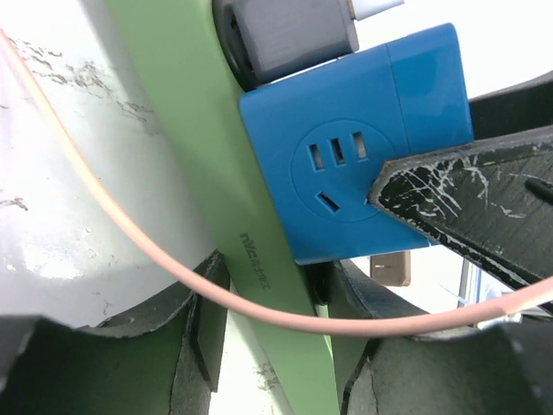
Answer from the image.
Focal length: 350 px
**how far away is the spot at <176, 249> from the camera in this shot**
13.8 cm

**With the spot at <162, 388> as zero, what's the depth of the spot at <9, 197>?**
5.1 cm

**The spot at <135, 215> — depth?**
12.6 cm

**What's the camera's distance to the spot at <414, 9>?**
39.3 cm

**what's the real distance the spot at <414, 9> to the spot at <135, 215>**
41.1 cm

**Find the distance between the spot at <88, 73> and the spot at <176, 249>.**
7.0 cm

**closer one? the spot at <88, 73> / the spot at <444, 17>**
the spot at <88, 73>

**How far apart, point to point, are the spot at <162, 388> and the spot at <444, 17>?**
49.1 cm

